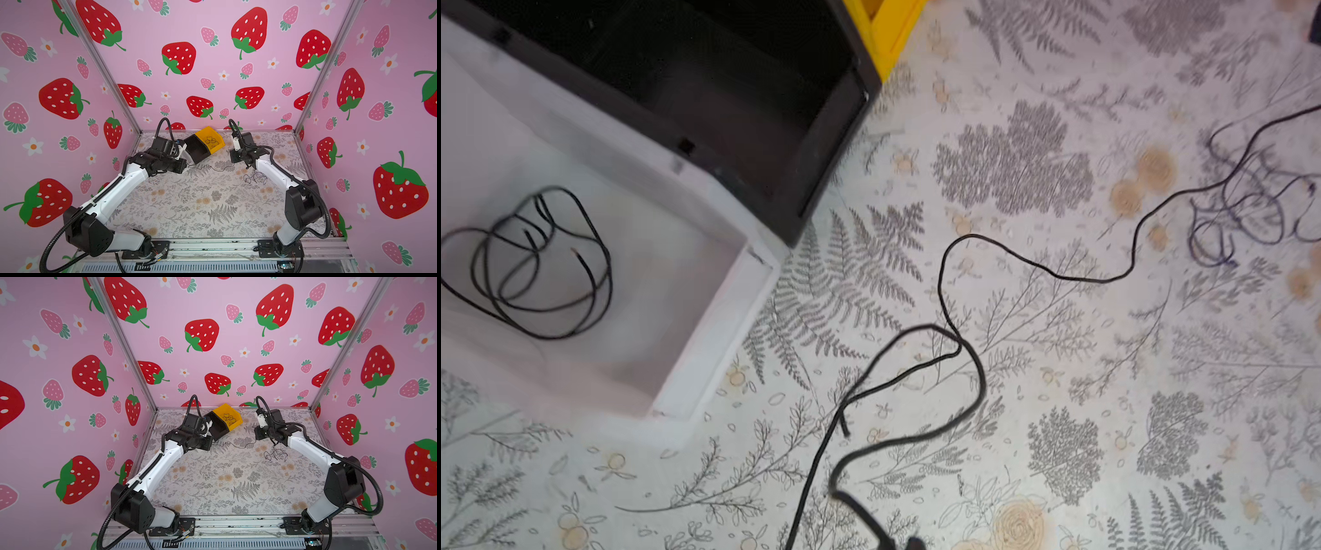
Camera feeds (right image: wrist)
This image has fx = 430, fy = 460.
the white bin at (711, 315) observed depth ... 24 cm
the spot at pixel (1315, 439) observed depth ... 33 cm
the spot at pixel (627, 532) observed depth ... 25 cm
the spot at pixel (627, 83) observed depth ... 30 cm
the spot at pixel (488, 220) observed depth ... 27 cm
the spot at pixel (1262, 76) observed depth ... 39 cm
